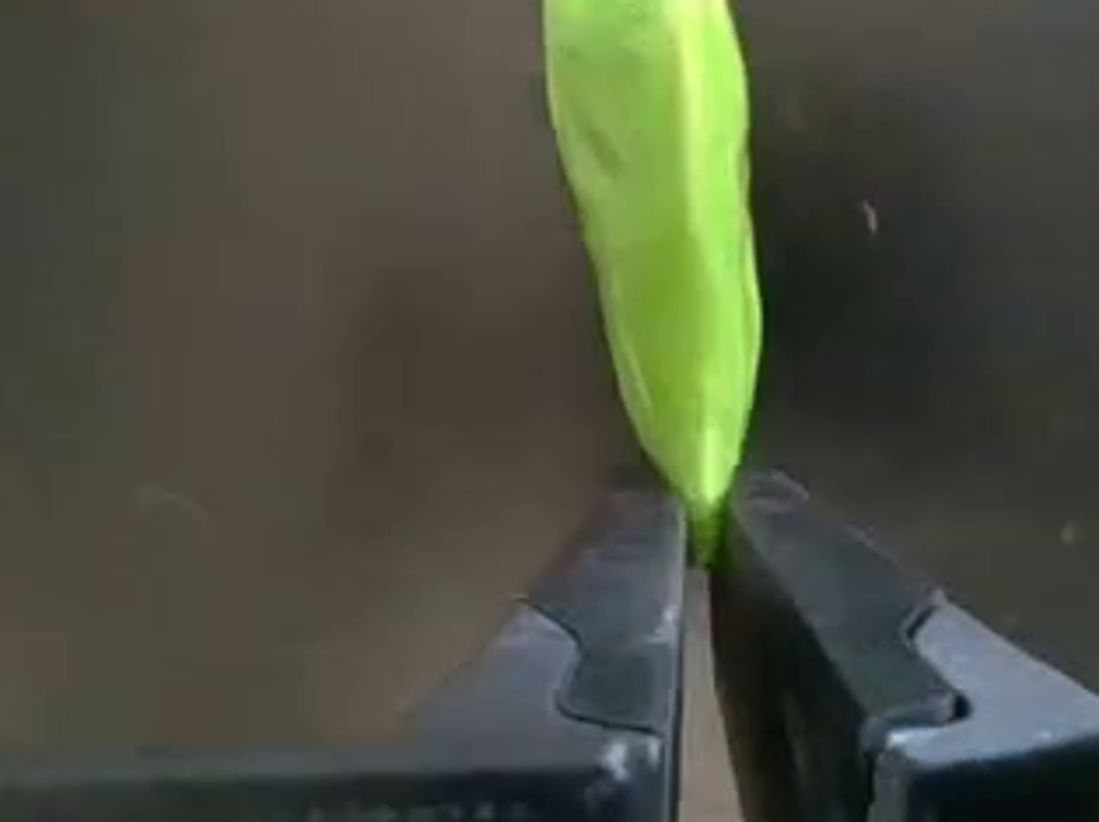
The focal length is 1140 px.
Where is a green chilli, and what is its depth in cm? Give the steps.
Pixel: (649, 173)
Endpoints: (562, 159), (746, 117)
Size in the image = sqrt((746 - 562)^2 + (159 - 117)^2) = 189 px
Actual size ≈ 1.8 cm
Distance = focal length * actual size / size in the image = 1140 * 1.8 / 189 = 10.9 cm
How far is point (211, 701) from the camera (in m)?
0.14
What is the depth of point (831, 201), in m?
0.12
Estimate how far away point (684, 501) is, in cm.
9.5
